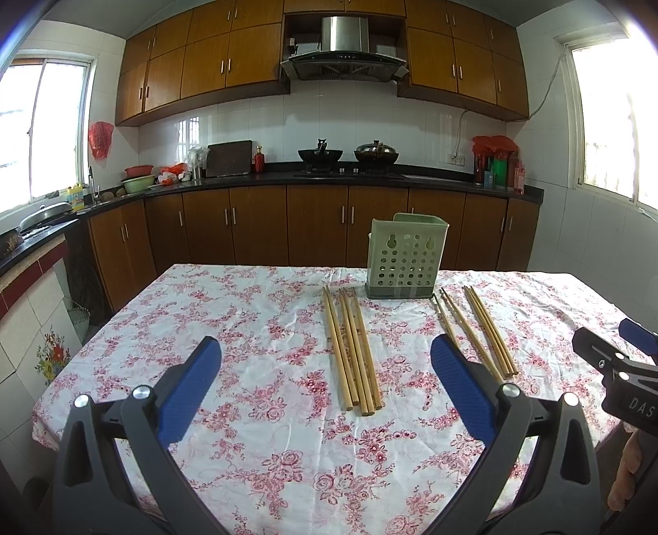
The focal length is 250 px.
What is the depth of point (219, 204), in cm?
148.2
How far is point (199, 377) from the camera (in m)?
0.086
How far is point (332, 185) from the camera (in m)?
1.432
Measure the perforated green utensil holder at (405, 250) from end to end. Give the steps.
Physical size ~ 15.1 cm
Endpoints: (403, 298), (410, 214)
Size in the image = sqrt((410 - 403)**2 + (298 - 214)**2) = 84 px
